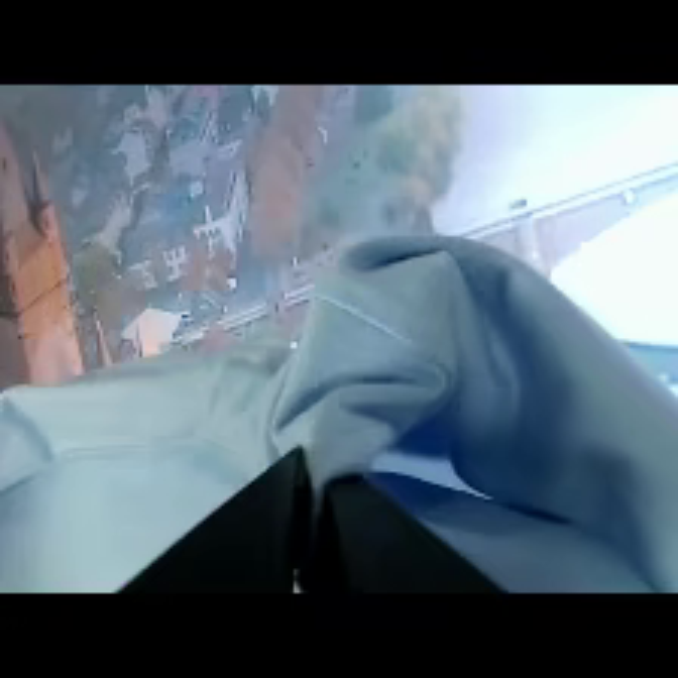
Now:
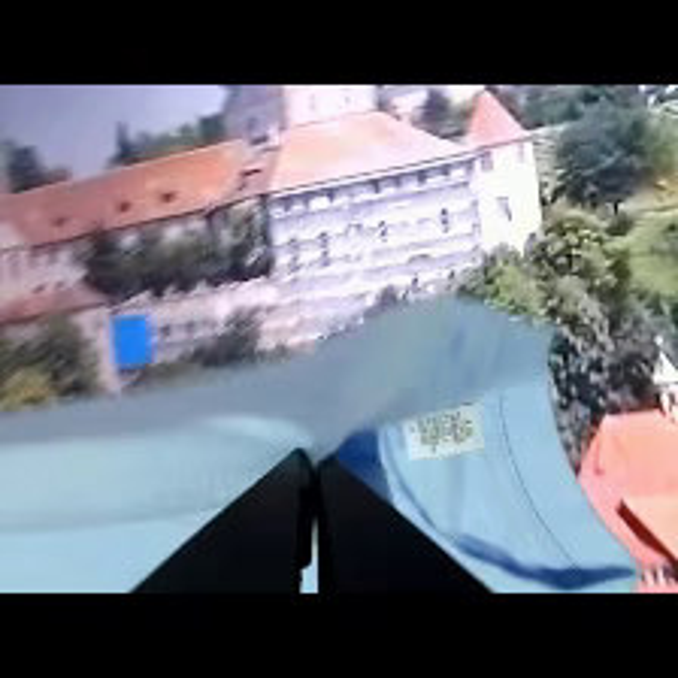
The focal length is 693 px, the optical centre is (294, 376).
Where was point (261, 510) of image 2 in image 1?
on the gripper
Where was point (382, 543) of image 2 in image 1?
on the gripper
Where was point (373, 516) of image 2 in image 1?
on the gripper
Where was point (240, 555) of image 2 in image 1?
on the gripper
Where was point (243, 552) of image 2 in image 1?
on the gripper
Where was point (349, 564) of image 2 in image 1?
on the gripper
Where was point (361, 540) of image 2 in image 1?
on the gripper
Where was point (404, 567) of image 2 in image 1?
on the gripper
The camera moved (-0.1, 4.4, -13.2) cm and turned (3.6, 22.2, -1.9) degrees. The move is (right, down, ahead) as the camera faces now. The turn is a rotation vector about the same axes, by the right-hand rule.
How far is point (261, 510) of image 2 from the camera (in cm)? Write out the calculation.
Same point in image 1: it moves with the camera, so can't triangulate
Depth ≈ 12.6 cm
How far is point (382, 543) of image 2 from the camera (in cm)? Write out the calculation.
Same point in image 1: it moves with the camera, so can't triangulate
Depth ≈ 11.3 cm
